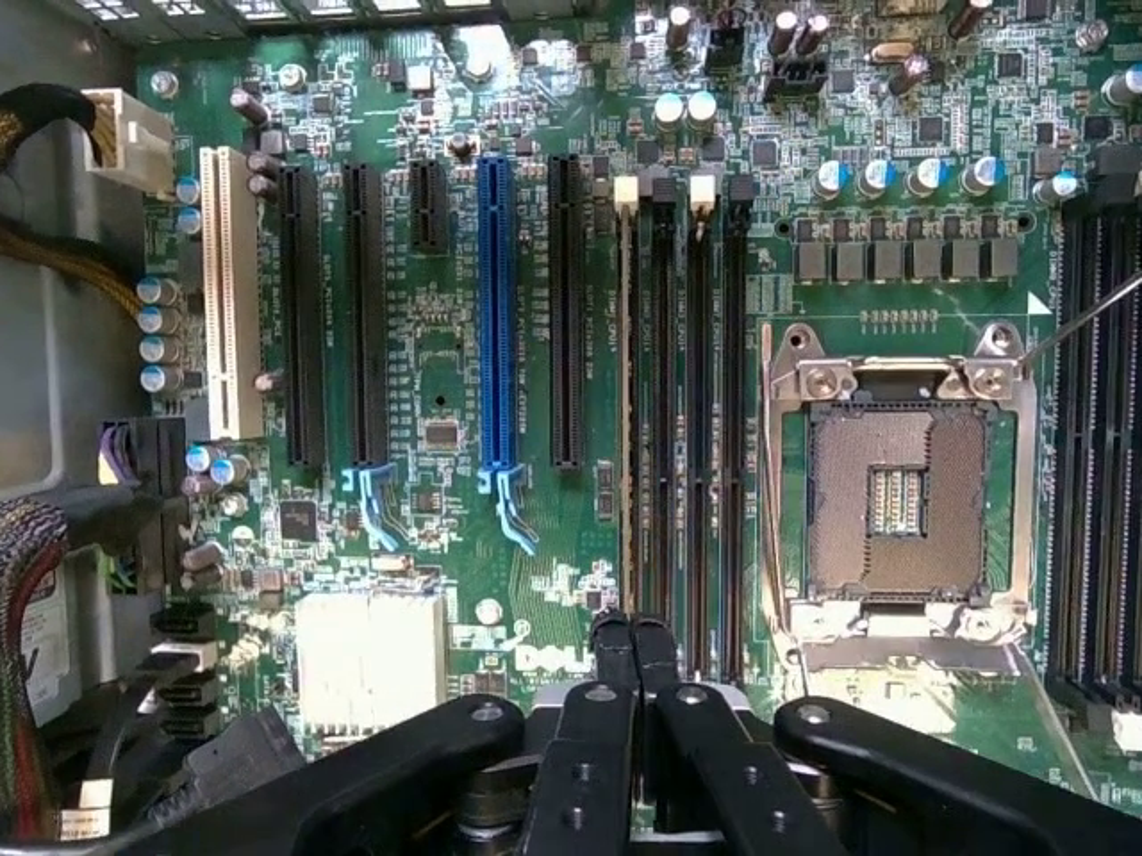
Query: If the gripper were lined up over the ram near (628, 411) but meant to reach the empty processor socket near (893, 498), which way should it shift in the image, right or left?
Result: right
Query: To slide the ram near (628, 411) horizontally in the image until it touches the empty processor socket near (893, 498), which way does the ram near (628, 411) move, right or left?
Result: right
